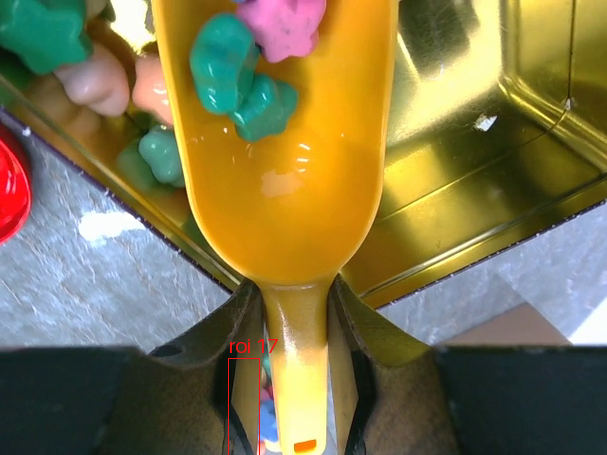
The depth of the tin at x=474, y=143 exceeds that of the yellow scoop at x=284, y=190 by 7.9 centimeters.
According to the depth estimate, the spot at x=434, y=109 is 18.7 centimeters from the camera.
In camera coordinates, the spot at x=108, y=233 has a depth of 16.7 centimeters.
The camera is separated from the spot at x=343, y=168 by 11.7 centimeters.
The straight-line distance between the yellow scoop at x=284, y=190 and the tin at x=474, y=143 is 13.0 centimeters.
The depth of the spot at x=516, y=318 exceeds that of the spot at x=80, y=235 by 21.9 centimeters.
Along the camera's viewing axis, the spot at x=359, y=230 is 11.4 centimeters out.
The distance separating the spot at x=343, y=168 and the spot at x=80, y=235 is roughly 12.2 centimeters.
